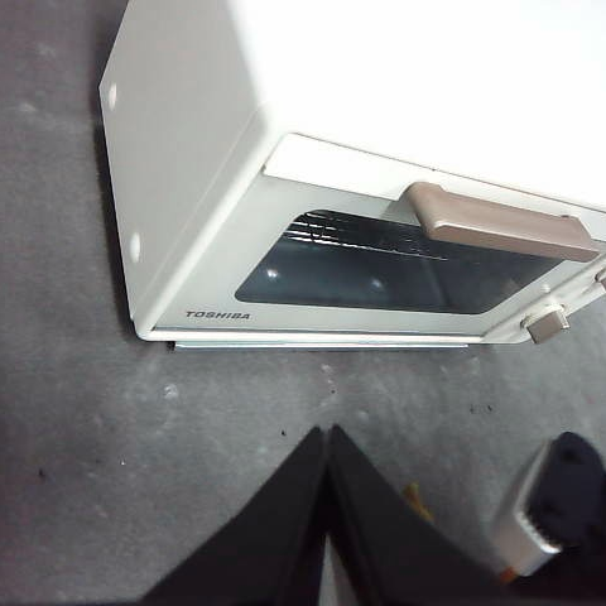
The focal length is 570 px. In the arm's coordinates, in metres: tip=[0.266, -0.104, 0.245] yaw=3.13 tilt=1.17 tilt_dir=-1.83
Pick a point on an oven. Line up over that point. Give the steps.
Oven: pixel (206, 215)
Going straight down, the gripper lands: below the picture
Gap right in the picture ≈ -0.023 m
Gap up in the picture ≈ 0.141 m
Picture right, in the arm's axes = (cos(yaw), sin(yaw)) = (cos(3.13), sin(3.13)) = (-1.000, 0.012)
Picture up, in the arm's axes = (-sin(yaw), cos(yaw)) = (-0.012, -1.000)
Move = gap right × picture right + gap up × picture up = -0.023 × (-1.000, 0.012) + 0.141 × (-0.012, -1.000) = (0.021, -0.141) m
Goal = tip + move = (0.266, -0.104) + (0.021, -0.141) = (0.287, -0.245) m
Length of the move = √(0.021² + (-0.141)²) = 0.143 m
Lined up to begin with (within 0.02 m)? 0.143 ≥ 0.02, so no
